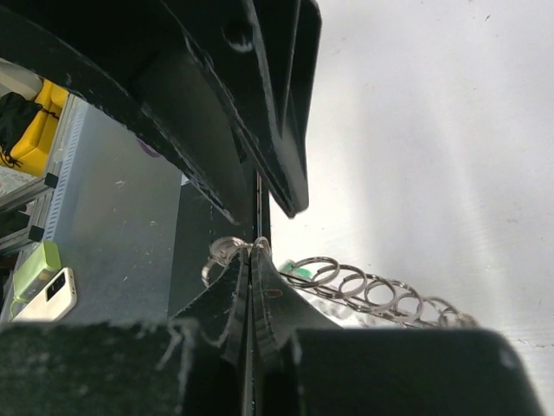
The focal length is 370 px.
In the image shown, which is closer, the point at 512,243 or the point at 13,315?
the point at 512,243

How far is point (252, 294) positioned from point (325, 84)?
0.428 m

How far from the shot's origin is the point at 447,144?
1.210ft

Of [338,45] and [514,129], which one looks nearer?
[514,129]

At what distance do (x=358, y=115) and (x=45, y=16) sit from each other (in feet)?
1.260

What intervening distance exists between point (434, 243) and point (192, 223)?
0.997ft

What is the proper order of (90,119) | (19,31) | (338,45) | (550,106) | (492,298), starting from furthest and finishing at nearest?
(90,119) > (338,45) > (550,106) > (492,298) > (19,31)

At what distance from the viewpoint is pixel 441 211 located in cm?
34.7

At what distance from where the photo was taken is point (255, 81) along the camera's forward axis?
112 mm

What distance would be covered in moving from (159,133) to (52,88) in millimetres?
2584

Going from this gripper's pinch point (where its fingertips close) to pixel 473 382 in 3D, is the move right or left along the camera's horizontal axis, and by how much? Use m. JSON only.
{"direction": "right", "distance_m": 0.026}

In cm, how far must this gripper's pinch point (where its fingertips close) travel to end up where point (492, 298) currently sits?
23.9

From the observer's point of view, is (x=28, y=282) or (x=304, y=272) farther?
(x=28, y=282)

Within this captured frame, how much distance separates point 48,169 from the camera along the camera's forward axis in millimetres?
824

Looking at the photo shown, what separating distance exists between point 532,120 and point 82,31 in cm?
36.8

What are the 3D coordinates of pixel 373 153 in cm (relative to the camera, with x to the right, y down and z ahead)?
(10.2, -5.8, 40.6)

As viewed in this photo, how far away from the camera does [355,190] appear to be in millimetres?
399

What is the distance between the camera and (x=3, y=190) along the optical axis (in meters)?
2.111

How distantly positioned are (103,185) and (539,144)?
0.640 metres

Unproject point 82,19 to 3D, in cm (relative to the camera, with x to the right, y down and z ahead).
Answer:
(-5.1, -4.9, 9.4)

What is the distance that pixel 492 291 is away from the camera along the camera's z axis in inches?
11.85

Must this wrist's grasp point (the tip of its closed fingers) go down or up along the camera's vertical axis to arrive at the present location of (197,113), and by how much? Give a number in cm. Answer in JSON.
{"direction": "up", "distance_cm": 5.3}

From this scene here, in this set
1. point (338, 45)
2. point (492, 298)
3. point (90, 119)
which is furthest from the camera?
point (90, 119)

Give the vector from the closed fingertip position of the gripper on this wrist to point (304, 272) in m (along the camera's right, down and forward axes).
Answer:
(0.038, 0.047, 0.238)

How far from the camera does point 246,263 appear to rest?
0.400 ft

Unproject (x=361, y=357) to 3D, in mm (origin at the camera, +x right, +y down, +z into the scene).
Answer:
(7, 13, 32)

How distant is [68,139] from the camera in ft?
2.711
